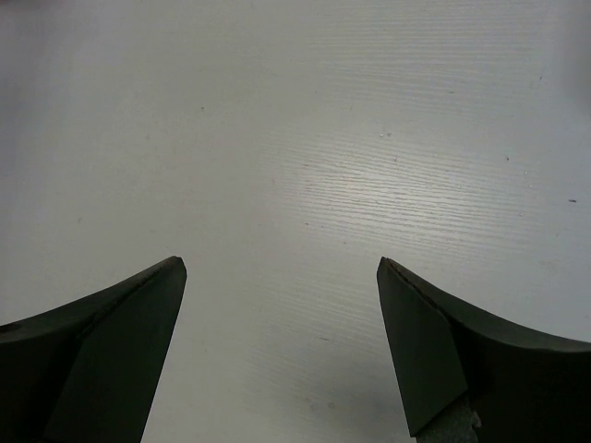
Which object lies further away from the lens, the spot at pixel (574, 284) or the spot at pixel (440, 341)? the spot at pixel (574, 284)
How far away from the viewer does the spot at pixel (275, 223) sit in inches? ~12.7 inches
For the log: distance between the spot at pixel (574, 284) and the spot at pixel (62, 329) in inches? ~11.6 inches
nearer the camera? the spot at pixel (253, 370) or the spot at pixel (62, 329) the spot at pixel (62, 329)
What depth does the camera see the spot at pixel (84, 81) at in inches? ~16.7 inches
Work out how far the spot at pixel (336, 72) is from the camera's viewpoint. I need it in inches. ~12.6 inches
